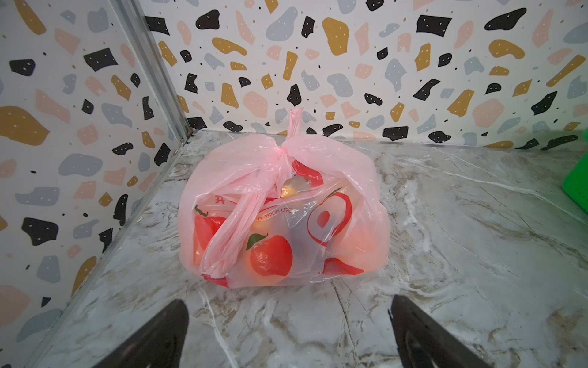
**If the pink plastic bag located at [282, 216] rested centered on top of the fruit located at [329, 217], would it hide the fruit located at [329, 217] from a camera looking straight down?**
yes

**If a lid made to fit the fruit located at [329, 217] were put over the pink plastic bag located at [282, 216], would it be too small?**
yes

